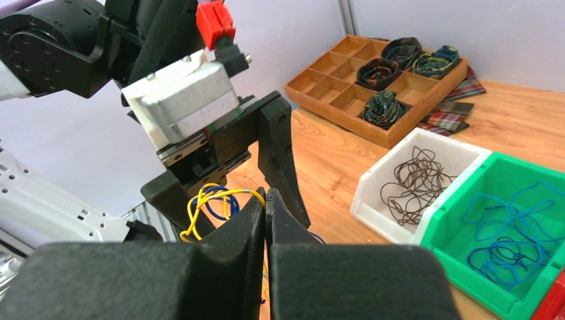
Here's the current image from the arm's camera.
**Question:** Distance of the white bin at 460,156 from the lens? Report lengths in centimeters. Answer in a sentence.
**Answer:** The white bin at 460,156 lies at roughly 43 centimeters from the camera.

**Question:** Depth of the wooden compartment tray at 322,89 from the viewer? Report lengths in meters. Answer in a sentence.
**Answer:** The estimated depth of the wooden compartment tray at 322,89 from the camera is 0.76 meters.

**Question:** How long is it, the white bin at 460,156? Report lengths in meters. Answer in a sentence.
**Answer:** At full length, the white bin at 460,156 measures close to 0.18 meters.

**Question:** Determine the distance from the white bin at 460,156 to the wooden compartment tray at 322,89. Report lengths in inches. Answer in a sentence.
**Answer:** The segment joining the white bin at 460,156 and the wooden compartment tray at 322,89 has a length of 16 inches.

